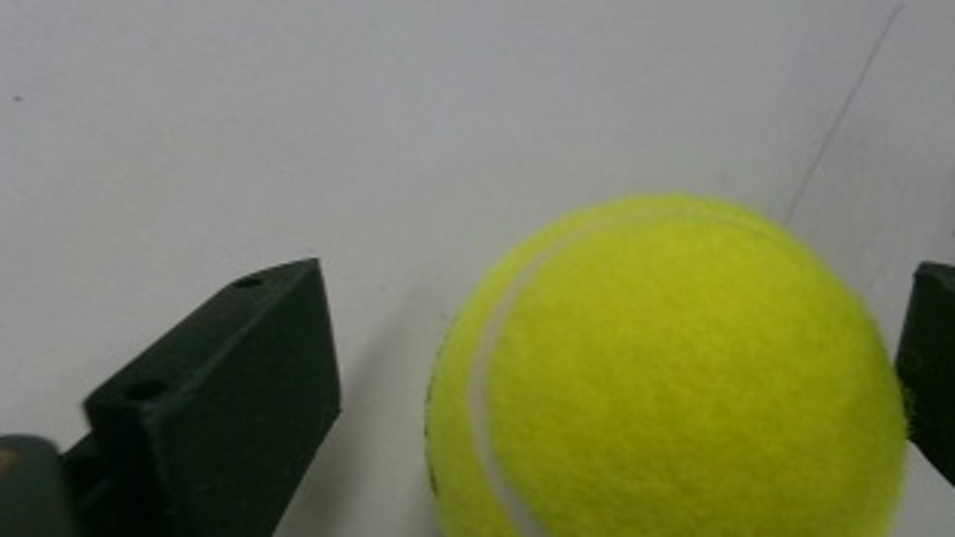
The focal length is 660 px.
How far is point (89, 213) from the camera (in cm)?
11.5
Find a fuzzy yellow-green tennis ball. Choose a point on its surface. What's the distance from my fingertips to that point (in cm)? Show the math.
Where the fingertips would meet: pixel (602, 323), depth ≈ 10.8 cm
Fuzzy yellow-green tennis ball: pixel (665, 426), depth ≈ 6.6 cm
Ahead = object depth − fingertip depth = 6.6 − 10.8 = -4.2 cm
Right of the fingertips ≈ 0.5 cm
Down from the fingertips ≈ 1.2 cm
Total distance = √(ahead² + right² + down²) = √((-4.2)² + 0.5² + 1.2²) = 4.4 cm
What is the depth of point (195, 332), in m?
0.074
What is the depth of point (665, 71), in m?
0.164
